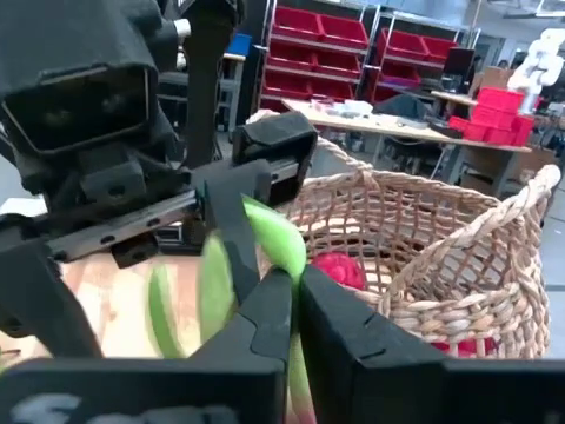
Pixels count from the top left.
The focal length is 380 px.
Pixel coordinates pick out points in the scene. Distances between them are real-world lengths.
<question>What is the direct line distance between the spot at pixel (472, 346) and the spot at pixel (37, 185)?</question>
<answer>The direct distance between the spot at pixel (472, 346) and the spot at pixel (37, 185) works out to 31cm.</answer>
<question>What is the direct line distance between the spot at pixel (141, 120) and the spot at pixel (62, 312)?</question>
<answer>The direct distance between the spot at pixel (141, 120) and the spot at pixel (62, 312) works out to 8cm.</answer>
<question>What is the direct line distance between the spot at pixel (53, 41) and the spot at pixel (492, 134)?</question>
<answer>The direct distance between the spot at pixel (53, 41) and the spot at pixel (492, 134) works out to 309cm.</answer>
